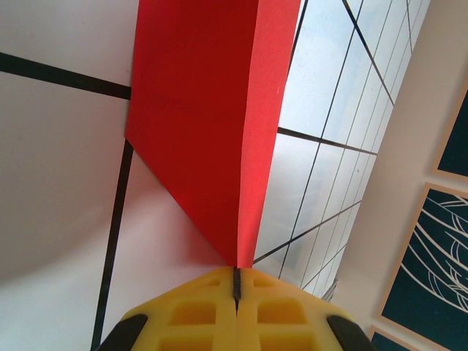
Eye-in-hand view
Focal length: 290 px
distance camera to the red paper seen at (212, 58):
3.3 inches
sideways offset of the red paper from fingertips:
left 0.3 inches
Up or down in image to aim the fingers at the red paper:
up
